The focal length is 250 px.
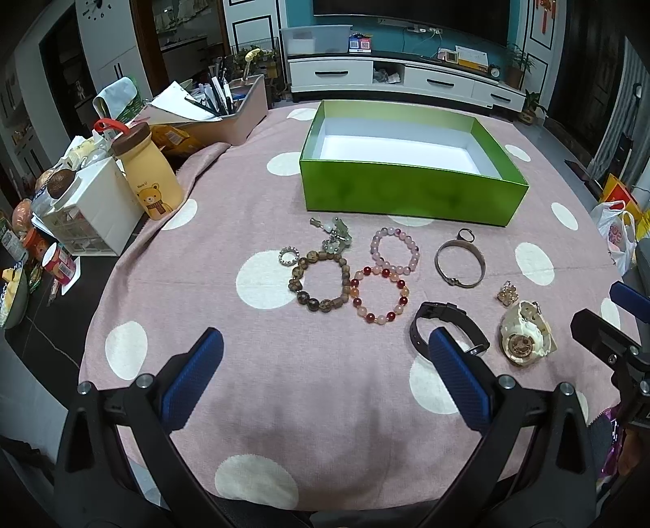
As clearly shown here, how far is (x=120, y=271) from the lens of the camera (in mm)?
238

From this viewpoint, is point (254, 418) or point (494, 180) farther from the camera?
point (494, 180)

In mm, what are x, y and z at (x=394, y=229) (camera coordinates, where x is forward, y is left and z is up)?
(272, -78, 31)

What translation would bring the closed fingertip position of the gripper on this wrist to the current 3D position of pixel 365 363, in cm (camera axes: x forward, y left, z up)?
(6.4, -3.4, -5.4)

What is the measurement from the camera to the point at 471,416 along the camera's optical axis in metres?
0.061

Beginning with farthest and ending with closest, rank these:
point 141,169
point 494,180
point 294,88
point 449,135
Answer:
1. point 294,88
2. point 449,135
3. point 141,169
4. point 494,180

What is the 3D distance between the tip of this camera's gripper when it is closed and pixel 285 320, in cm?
10.0

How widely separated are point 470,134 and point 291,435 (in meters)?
0.507

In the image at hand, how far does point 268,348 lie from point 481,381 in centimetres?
17.8

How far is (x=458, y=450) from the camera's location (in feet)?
0.453

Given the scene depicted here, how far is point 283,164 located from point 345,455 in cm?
38.0

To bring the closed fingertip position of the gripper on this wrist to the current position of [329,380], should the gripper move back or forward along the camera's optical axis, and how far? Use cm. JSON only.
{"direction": "forward", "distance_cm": 5.7}

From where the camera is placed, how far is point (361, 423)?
16.4 cm

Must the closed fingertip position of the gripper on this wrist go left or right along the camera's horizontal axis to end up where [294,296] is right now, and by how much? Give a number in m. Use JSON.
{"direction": "left", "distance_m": 0.029}

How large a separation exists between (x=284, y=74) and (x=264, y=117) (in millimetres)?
1519

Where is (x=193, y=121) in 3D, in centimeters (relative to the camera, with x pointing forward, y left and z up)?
(33.7, 22.3, 23.2)

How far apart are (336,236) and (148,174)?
266 millimetres

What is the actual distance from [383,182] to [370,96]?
5.925ft

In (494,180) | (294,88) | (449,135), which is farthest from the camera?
(294,88)

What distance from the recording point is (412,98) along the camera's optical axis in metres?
1.590

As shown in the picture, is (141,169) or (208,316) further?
(141,169)

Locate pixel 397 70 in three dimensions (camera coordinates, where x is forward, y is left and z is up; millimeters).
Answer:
(1459, -558, 1427)

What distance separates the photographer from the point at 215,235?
28.7 centimetres

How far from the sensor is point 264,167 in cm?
36.7

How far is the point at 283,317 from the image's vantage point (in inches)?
8.79

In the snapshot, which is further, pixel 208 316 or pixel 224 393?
pixel 208 316

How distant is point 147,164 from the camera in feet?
0.838
